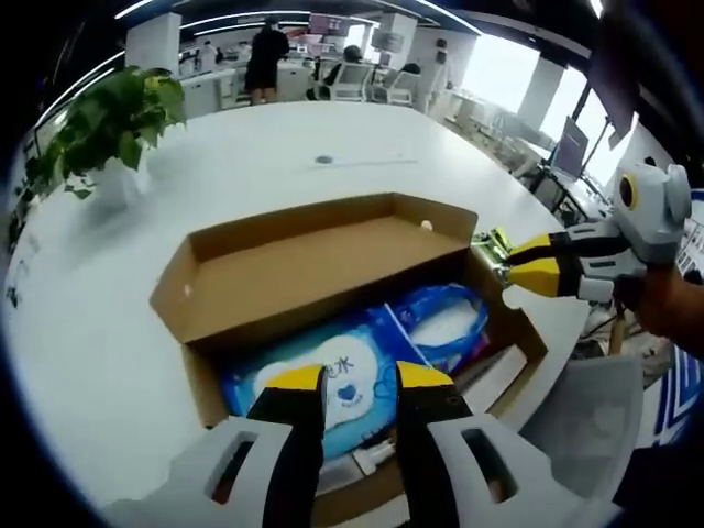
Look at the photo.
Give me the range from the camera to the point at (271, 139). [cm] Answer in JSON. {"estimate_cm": 51.5}
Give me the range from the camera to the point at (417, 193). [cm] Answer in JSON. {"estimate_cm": 45.1}
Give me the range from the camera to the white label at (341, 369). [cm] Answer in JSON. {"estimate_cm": 18.0}
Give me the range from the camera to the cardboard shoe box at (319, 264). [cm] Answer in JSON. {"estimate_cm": 22.2}
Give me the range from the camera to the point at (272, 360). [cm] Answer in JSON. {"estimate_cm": 17.7}
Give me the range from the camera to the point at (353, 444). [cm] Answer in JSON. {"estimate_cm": 15.0}
